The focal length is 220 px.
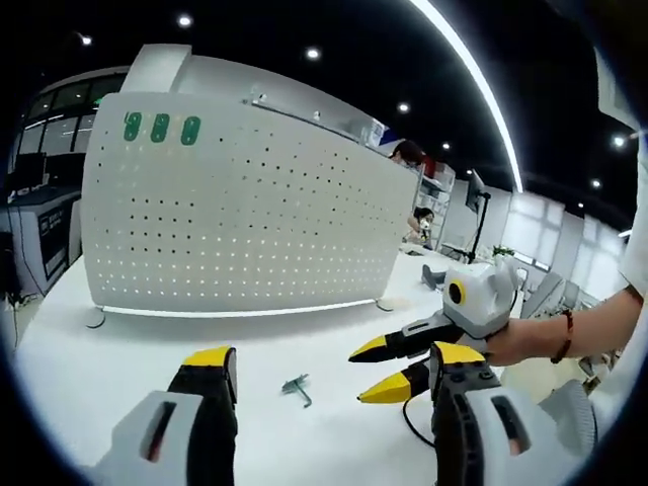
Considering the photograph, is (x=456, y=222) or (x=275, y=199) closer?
(x=275, y=199)

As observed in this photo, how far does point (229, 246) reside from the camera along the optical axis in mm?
326

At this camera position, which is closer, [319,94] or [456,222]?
[319,94]

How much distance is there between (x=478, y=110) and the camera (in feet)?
7.045

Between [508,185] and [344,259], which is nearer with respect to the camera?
[344,259]

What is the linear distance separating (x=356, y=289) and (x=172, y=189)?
0.455 m

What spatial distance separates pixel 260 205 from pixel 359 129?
2.951 metres

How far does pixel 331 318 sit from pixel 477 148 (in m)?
4.559

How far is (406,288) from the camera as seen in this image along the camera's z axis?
0.756 meters

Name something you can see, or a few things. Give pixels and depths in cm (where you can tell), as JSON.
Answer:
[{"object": "white perforated panel", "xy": [243, 233], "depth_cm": 33.2}, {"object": "bare white table", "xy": [123, 350]}, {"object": "hook", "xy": [297, 388], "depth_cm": 25.0}]

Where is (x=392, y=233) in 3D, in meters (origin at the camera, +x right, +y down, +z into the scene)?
(0.161, -0.038, 0.532)

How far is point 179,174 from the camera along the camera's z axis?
0.800 ft

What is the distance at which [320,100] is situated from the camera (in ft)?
8.582

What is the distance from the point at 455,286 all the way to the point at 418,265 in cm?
104.9

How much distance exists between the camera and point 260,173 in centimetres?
31.4

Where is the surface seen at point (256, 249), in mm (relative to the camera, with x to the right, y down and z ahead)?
(-125, 3, 354)

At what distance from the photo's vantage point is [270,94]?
7.283 ft

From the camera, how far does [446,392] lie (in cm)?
6.1
